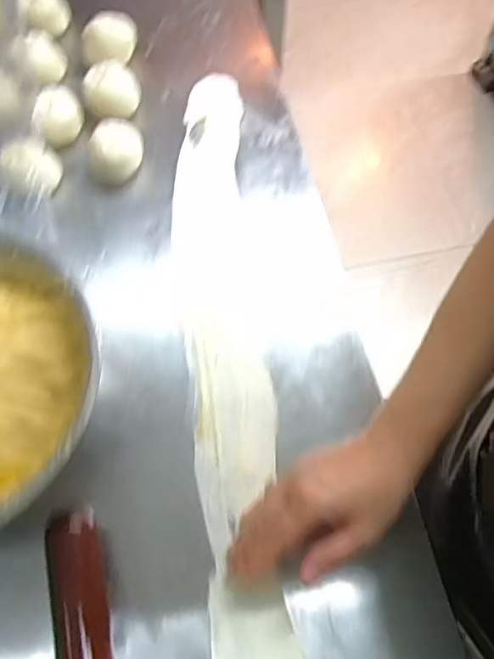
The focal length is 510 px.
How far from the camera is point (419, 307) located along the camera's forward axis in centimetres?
144.7

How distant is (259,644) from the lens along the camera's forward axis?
1.282 ft

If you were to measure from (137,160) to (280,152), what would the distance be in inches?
6.33

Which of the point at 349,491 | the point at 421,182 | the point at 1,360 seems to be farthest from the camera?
the point at 421,182

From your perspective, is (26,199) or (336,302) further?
(336,302)

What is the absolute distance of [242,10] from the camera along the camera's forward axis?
77.2 centimetres

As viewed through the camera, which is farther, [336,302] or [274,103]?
[336,302]

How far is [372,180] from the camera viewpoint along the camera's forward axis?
1.628 meters

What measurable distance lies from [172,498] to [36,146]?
38.6cm

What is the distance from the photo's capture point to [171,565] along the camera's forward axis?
1.406 ft

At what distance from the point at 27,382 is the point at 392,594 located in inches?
13.60

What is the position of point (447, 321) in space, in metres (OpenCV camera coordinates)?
(0.140, -0.006, 0.359)

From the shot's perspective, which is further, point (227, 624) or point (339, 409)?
point (339, 409)

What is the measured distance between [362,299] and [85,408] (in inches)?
43.26

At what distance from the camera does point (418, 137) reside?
1706mm

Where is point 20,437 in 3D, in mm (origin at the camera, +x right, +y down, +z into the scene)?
(-189, 90, 428)

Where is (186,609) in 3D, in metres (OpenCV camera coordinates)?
(-0.049, 0.227, 0.416)

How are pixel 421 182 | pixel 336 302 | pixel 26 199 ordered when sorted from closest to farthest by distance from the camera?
1. pixel 26 199
2. pixel 336 302
3. pixel 421 182

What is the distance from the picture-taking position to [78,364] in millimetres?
459

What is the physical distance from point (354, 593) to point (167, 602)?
0.491 ft

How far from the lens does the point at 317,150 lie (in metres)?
1.632

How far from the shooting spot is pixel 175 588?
0.421 m

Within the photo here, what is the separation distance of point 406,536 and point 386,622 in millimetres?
66
